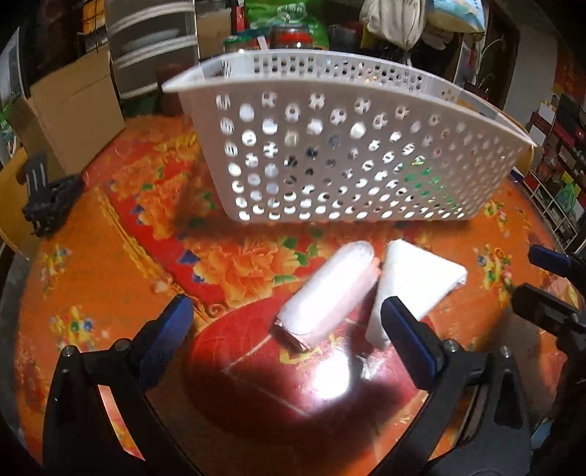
Point to a white folded pack. column 414, row 286
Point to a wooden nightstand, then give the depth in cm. not in the image
Depth estimate for the pink-and-white tissue pack, please. In cm, please. about 12.2 cm
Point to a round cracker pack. round cracker pack not found
Is a white perforated basket in the frame? Yes or no? yes
